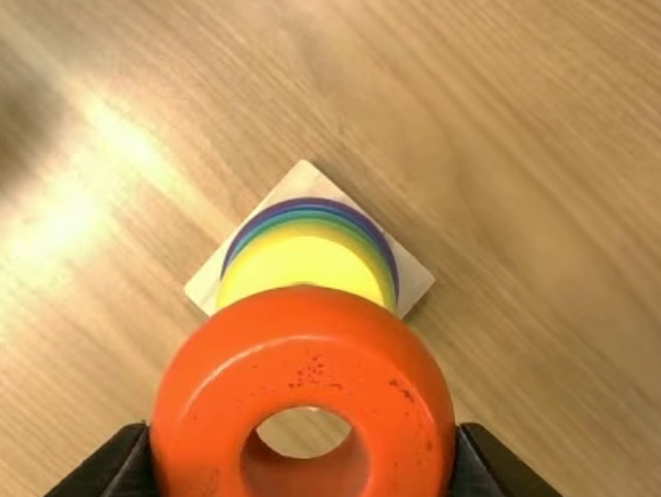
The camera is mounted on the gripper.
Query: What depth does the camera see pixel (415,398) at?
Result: I'd say 0.082 meters.
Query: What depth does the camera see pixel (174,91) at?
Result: I'd say 0.300 meters.
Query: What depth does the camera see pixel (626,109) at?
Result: I'd say 0.311 meters.
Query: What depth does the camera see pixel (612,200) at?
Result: I'd say 0.312 meters.
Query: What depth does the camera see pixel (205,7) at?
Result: I'd say 0.300 meters.
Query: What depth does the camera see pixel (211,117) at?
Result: I'd say 0.301 meters.
